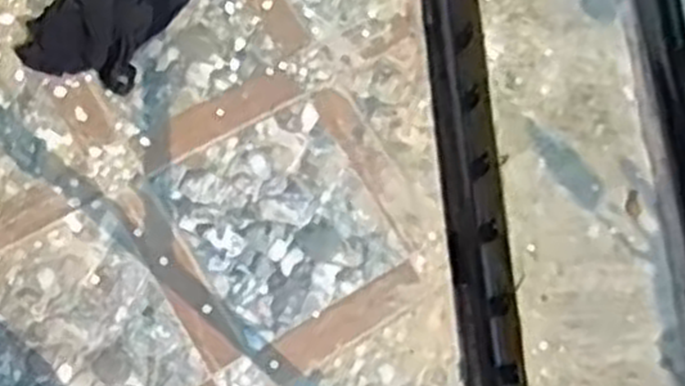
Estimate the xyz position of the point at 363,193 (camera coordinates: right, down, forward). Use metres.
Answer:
(0.028, 0.002, 1.518)

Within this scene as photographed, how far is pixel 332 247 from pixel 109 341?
1.280 ft

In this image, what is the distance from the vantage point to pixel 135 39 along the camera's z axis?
55.29 inches

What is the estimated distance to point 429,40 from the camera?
1655 millimetres

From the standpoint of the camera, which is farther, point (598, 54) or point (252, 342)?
point (598, 54)

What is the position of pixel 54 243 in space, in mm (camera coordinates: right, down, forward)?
(-430, 77, 1295)

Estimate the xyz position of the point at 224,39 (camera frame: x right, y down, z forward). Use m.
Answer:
(-0.197, -0.255, 1.485)

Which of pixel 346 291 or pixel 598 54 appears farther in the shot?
pixel 598 54

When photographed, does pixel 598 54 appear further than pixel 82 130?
Yes

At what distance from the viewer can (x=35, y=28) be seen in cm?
135.4

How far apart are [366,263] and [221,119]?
1.078 feet

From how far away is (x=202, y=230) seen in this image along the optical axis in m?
1.386

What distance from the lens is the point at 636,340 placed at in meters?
1.601

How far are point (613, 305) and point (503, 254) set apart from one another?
20.8cm

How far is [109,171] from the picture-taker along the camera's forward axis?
1356 mm

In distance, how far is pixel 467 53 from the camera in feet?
5.334

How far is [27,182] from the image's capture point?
1.305 meters

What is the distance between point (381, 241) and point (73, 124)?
1.739ft

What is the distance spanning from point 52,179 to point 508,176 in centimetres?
77.7

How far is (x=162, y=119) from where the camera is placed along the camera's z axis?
1410 mm

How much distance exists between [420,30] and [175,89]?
470 millimetres
